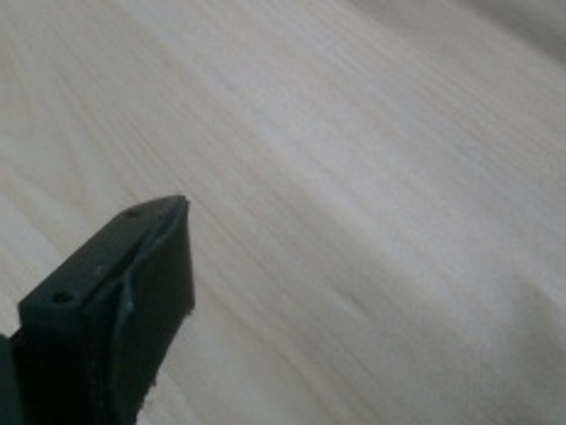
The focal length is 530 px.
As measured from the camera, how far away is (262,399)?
0.395 ft

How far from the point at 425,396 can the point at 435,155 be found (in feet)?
0.192

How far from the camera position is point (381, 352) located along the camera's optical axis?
0.119m

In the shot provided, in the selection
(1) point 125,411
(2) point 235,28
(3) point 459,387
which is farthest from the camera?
(2) point 235,28

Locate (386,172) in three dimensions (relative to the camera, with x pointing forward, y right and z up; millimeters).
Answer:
(134, 27, 10)

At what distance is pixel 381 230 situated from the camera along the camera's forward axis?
0.129 metres

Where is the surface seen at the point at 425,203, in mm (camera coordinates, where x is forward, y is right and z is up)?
(129, 36, 2)

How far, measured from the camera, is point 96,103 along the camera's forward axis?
0.525 ft

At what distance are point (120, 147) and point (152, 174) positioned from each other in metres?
0.014

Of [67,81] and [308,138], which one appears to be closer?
[308,138]

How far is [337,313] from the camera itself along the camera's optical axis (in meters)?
0.124

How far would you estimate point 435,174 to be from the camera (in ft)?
0.430

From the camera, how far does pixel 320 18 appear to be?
0.512ft

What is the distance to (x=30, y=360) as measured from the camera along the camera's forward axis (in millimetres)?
66

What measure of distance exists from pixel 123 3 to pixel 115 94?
0.035 m

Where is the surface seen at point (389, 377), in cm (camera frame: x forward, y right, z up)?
(11.6, 2.4, -3.6)

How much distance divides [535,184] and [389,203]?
0.120 feet

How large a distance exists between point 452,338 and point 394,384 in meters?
0.017

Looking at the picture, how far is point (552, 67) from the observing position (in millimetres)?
135

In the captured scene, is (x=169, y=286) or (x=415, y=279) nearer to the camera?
(x=169, y=286)

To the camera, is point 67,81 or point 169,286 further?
point 67,81

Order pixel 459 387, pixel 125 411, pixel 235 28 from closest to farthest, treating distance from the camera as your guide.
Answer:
pixel 125 411, pixel 459 387, pixel 235 28

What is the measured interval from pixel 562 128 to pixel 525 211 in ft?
0.084
